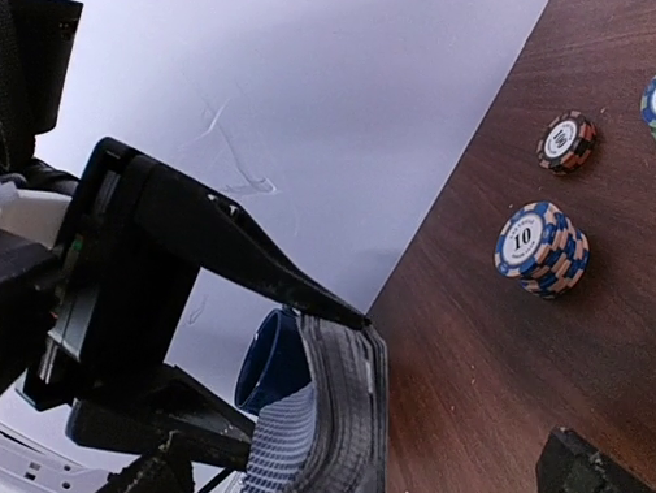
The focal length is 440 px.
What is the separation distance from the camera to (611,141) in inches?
7.84

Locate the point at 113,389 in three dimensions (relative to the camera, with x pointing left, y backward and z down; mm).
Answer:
(78, -142, 52)

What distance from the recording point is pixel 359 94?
1.326 feet

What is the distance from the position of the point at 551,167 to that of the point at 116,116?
15.17 inches

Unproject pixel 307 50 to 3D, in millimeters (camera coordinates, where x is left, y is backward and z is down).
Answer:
(22, -386, -183)

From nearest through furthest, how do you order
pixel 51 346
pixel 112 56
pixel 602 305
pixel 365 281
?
pixel 51 346 → pixel 602 305 → pixel 112 56 → pixel 365 281

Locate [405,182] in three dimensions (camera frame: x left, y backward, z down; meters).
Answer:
(-0.078, -0.436, -0.064)

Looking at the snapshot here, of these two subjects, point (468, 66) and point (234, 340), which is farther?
point (234, 340)

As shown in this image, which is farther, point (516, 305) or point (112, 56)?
point (112, 56)

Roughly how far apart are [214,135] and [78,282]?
30.7 cm

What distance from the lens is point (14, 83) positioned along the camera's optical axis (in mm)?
134

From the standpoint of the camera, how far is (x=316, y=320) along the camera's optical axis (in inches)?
4.18

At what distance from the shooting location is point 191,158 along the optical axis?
41.4cm

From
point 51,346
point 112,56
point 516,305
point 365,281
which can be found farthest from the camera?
point 365,281

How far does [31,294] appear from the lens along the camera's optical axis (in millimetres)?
82

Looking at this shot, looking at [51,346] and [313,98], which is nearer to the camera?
[51,346]

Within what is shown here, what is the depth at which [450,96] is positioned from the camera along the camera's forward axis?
41.2 centimetres

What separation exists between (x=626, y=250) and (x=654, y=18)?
15.5cm

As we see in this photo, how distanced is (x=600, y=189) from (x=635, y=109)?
0.164 ft

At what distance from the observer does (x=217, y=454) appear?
0.132 metres

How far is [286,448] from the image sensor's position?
108mm

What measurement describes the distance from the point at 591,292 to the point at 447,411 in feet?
0.357

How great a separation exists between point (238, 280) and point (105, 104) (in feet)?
1.164
